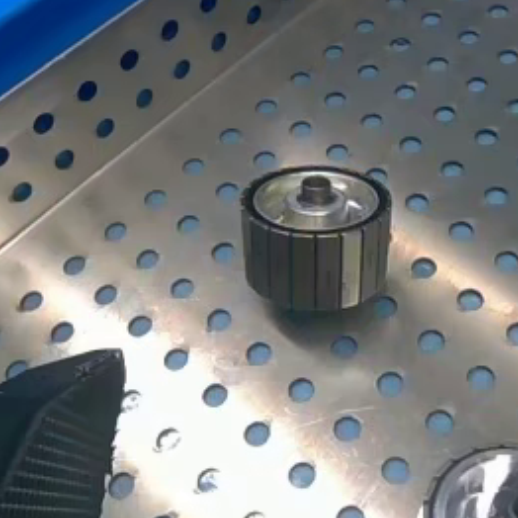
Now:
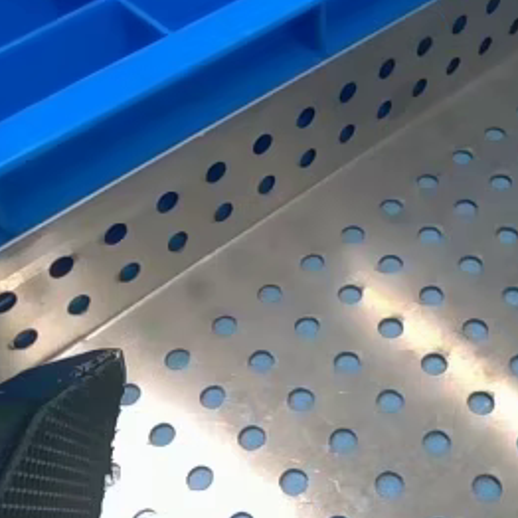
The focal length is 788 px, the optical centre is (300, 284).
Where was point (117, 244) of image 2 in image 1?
[2, 166]
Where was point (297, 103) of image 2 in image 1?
[157, 18]
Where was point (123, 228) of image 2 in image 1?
[4, 151]
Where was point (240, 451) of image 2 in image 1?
[131, 338]
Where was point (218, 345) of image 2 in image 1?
[110, 248]
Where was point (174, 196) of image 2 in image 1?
[50, 117]
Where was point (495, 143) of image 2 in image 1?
[365, 35]
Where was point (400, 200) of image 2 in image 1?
[275, 99]
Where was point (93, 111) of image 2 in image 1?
out of view
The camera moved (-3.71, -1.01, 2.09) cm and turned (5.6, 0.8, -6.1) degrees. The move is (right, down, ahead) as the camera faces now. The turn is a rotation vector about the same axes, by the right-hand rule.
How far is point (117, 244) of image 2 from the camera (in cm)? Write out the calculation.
Match in image 1: (2, 166)
Lens distortion: small
Corrected for the turn = (2, 166) rotated by (-5.6, -0.8, 6.1) degrees = (3, 212)
Shift in x = 3 - 117 = -114 px
Pixels from centre = 3 - 300 = -297 px
Depth = (focal length · move right - pixels from centre · move ahead) / shift = (788 · (-3.71) - (-297) · 2.09) / (-114) = (-2923.48 - (-620.73)) / (-114) = -2302.75 / (-114) = 20.2 cm
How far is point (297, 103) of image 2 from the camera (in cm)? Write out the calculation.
Match in image 1: (157, 18)
Lens distortion: small
Corrected for the turn = (157, 18) rotated by (-5.6, -0.8, 6.1) degrees = (174, 87)
Shift in x = 174 - 297 = -123 px
Pixels from centre = 174 - 300 = -126 px
Depth = (focal length · move right - pixels from centre · move ahead) / shift = (788 · (-3.71) - (-126) · 2.09) / (-123) = (-2923.48 - (-263.34)) / (-123) = -2660.14 / (-123) = 21.6 cm
